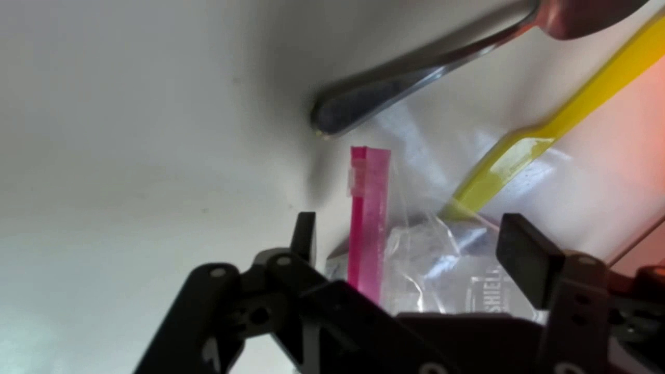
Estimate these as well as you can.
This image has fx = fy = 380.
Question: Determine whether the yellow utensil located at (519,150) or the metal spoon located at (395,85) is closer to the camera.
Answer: Pretty sure it's the metal spoon.

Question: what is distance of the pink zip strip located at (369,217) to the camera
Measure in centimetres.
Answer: It's about 14.6 centimetres away.

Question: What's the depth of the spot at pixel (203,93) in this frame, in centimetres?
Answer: The depth is 12.7 centimetres.

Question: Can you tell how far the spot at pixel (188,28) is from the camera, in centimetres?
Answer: 11.7 centimetres or so.

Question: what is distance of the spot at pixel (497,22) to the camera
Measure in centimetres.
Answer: Depth: 16.1 centimetres.

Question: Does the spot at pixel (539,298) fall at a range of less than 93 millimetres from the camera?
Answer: no

